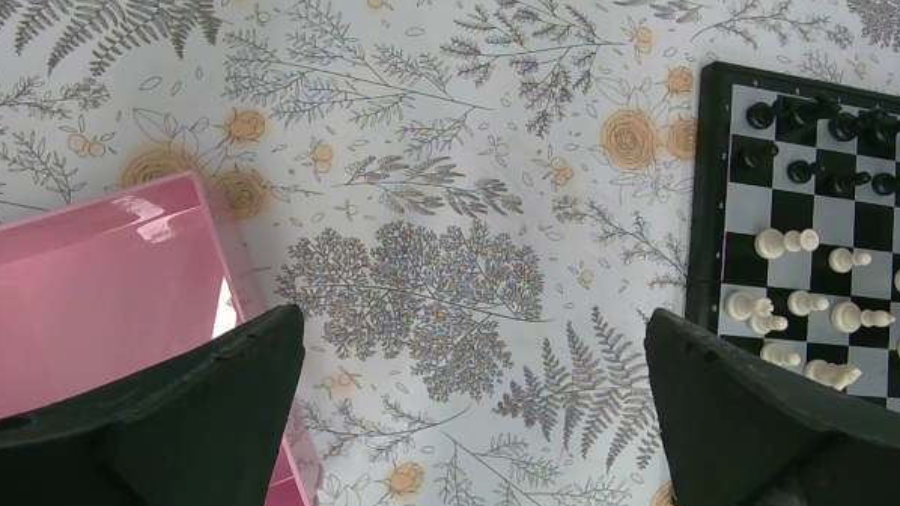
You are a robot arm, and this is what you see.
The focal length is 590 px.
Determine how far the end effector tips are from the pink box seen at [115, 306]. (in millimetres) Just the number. 250
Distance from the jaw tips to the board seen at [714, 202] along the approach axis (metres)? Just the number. 0.179
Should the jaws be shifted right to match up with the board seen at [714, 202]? yes
